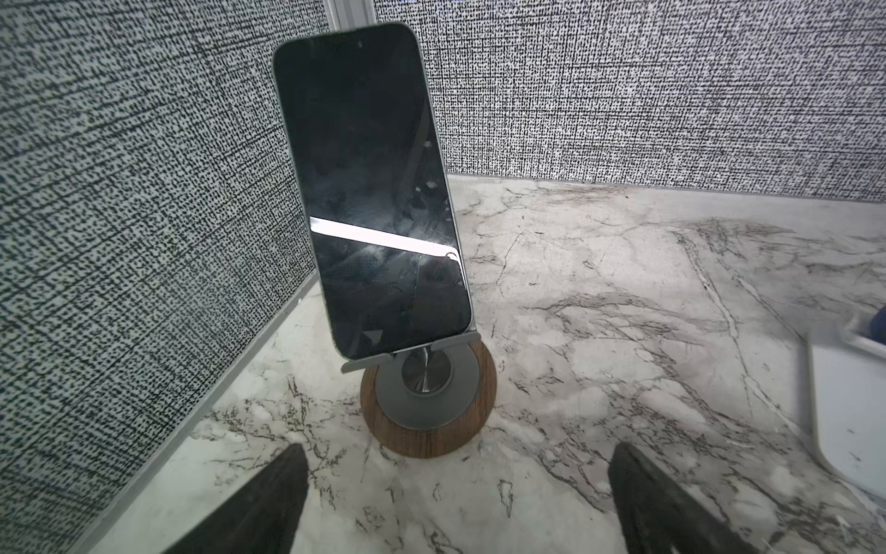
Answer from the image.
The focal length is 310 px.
- Say which is nearer to the lens: the phone stand @ (429, 387) or the tall phone @ (352, 87).
- The tall phone.
- how wide would u say the tall phone @ (352, 87) is
I need it in cm.
- Approx. 7.1 cm.
- Roughly how far is the phone stand @ (429, 387) from the tall phone @ (352, 87) in the actual scene in cm?
- Approx. 16.5 cm.
